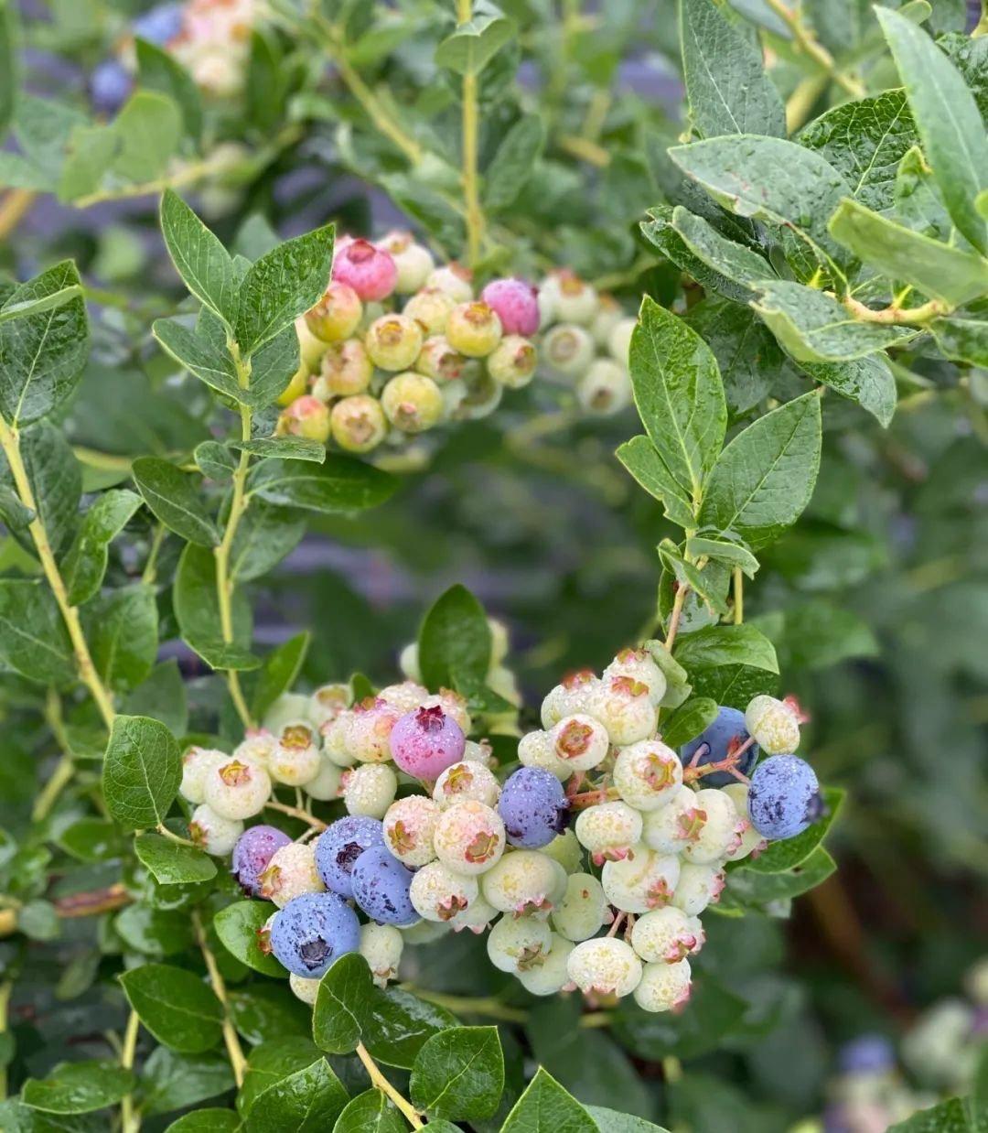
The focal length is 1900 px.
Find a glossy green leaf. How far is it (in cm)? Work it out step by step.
Pixel: (141, 771)
Opposite edges: (138, 829), (142, 717)
Apparent size = sqrt((142 - 138)**2 + (829 - 717)**2) = 112 px
Real size ~ 2.1 cm
Depth = focal length * real size / apparent size = 1900 * 2.1 / 112 = 35.6 cm
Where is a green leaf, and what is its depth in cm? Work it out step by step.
Pixel: (677, 394)
Opposite edges: (647, 296), (699, 499)
Apparent size = sqrt((699 - 647)**2 + (499 - 296)**2) = 210 px
Real size ~ 3.8 cm
Depth = focal length * real size / apparent size = 1900 * 3.8 / 210 = 34.4 cm
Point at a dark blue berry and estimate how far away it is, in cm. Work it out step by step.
Pixel: (783, 796)
Opposite edges: (775, 837), (792, 756)
Apparent size = sqrt((792 - 775)**2 + (837 - 756)**2) = 83 px
Real size ~ 1.4 cm
Depth = focal length * real size / apparent size = 1900 * 1.4 / 83 = 32.0 cm
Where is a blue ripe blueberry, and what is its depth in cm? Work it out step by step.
Pixel: (314, 933)
Opposite edges: (276, 957), (351, 909)
Apparent size = sqrt((351 - 276)**2 + (957 - 909)**2) = 89 px
Real size ~ 1.6 cm
Depth = focal length * real size / apparent size = 1900 * 1.6 / 89 = 34.2 cm
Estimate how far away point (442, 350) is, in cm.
40.4
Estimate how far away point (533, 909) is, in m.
0.34
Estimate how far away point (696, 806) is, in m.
0.33
